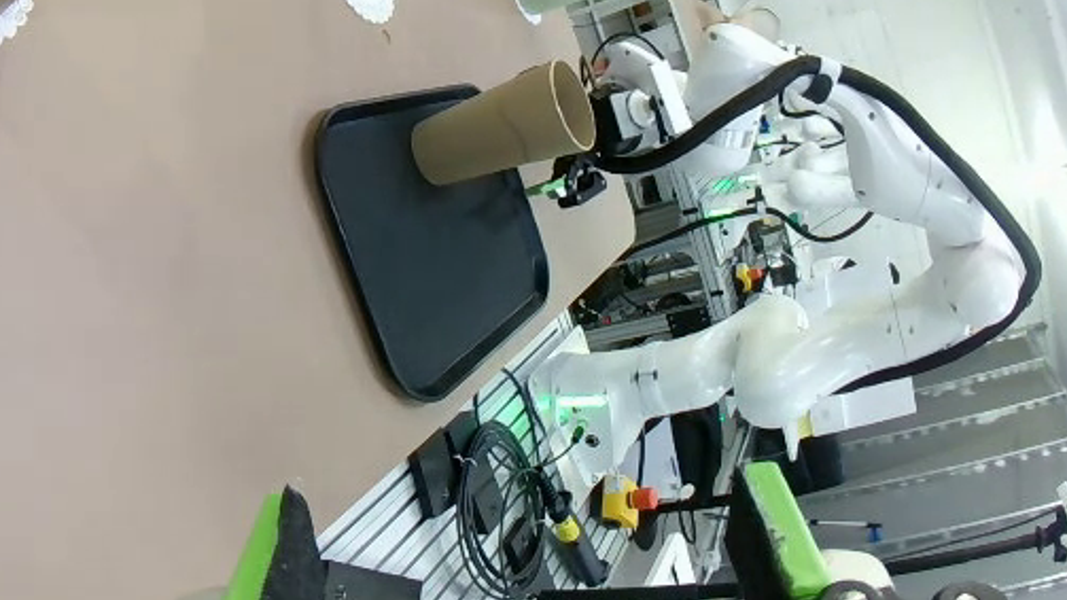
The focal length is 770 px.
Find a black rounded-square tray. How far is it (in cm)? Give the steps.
Location: (448, 268)
Endpoints: (391, 98), (479, 362)
Size in pixels = √((479 - 391)² + (362 - 98)²) = 278 px
True size ≈ 26.3 cm
Distance = focal length · true size / size in pixels = 770 · 26.3 / 278 = 72.8 cm
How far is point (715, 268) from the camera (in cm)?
248.1
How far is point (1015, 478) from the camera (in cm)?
350.6
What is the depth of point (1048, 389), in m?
3.93
